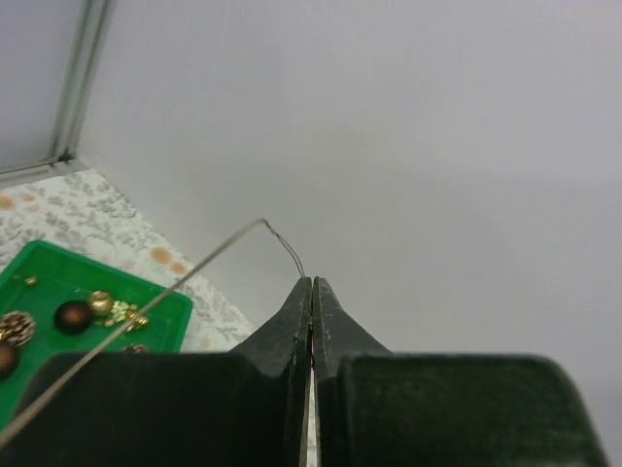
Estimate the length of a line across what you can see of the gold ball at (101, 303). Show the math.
Actual size ~ 3.7 cm
Edge pixels: (94, 291), (108, 313)
Size in pixels = sqrt((108 - 94)**2 + (313 - 291)**2) = 26 px
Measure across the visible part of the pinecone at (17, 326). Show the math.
Actual size ~ 4.3 cm
Edge pixels: (17, 311), (17, 346)
Size in pixels = 346 - 311 = 35 px
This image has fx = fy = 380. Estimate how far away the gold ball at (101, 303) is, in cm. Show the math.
Distance = focal length * actual size / size in pixels = 380 * 3.7 / 26 = 54.1 cm
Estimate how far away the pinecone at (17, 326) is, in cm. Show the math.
Distance = focal length * actual size / size in pixels = 380 * 4.3 / 35 = 46.7 cm
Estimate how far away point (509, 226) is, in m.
0.48
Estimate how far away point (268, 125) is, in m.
0.57
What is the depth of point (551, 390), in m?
0.03
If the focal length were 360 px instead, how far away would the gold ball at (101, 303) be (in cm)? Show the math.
Distance = focal length * actual size / size in pixels = 360 * 3.7 / 26 = 51.2 cm
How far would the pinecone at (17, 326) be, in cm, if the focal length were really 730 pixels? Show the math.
Distance = focal length * actual size / size in pixels = 730 * 4.3 / 35 = 89.7 cm
